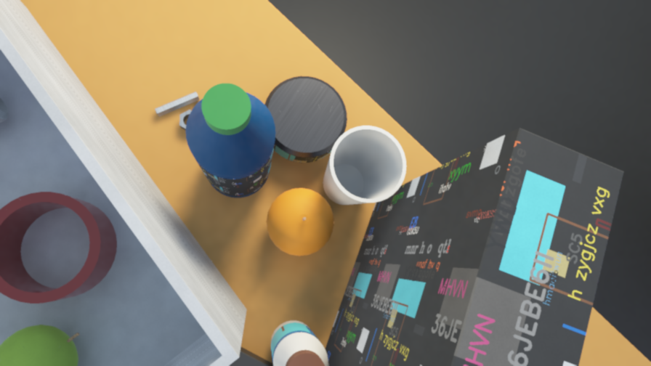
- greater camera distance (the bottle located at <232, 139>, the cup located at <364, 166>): the cup
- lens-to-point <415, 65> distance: 48.1 inches
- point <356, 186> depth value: 19.0 inches
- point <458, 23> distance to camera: 49.7 inches
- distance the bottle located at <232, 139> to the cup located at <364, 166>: 7.6 inches
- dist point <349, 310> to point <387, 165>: 5.4 inches
